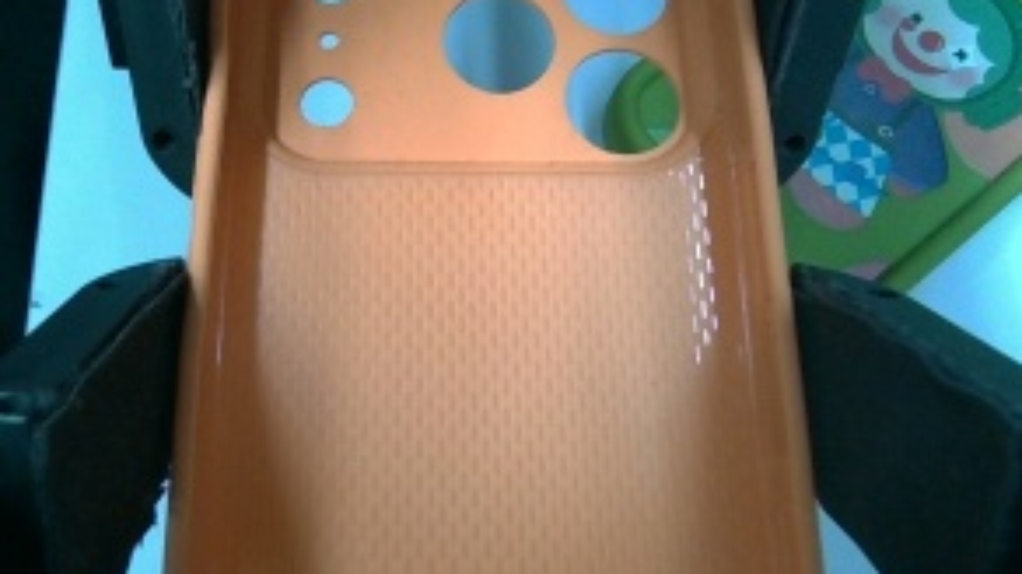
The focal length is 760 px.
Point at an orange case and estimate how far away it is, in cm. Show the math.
Position in the image: (491, 456)
Endpoints: (194, 253), (782, 253)
Size in the image = 782 - 194 = 588 px
Actual size ~ 6.5 cm
Distance = focal length * actual size / size in the image = 760 * 6.5 / 588 = 8.4 cm
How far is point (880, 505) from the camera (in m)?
0.07
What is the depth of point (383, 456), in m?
0.08
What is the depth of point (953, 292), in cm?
16.6
